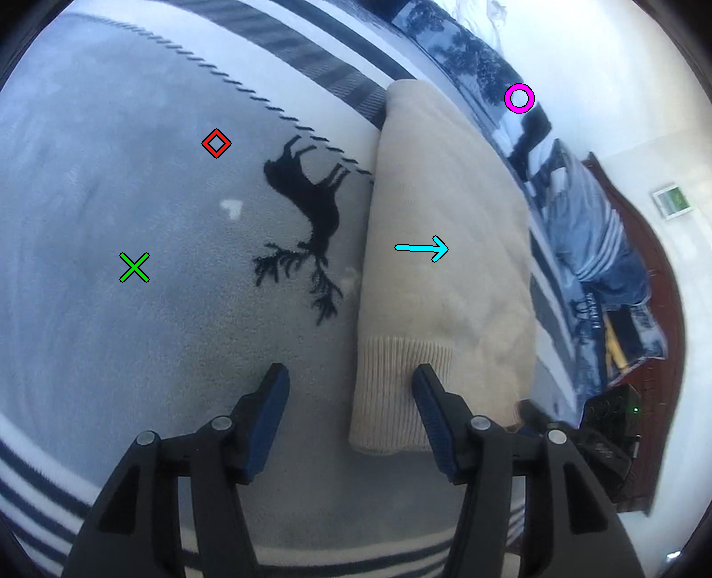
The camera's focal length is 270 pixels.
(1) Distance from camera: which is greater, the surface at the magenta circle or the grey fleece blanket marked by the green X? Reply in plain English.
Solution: Between the grey fleece blanket marked by the green X and the surface at the magenta circle, the one that lies farther from the camera is the surface at the magenta circle.
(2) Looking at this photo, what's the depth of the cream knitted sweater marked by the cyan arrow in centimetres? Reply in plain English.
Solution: The cream knitted sweater marked by the cyan arrow sits 15.9 cm from the camera.
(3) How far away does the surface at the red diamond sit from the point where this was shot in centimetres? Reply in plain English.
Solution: The depth of the surface at the red diamond is 12.8 cm.
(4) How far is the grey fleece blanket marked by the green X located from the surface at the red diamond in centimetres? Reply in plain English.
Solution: The actual distance between the grey fleece blanket marked by the green X and the surface at the red diamond is close to 8.7 cm.
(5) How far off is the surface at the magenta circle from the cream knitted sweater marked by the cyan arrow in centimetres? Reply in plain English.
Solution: From the cream knitted sweater marked by the cyan arrow to the surface at the magenta circle it is 79.5 cm.
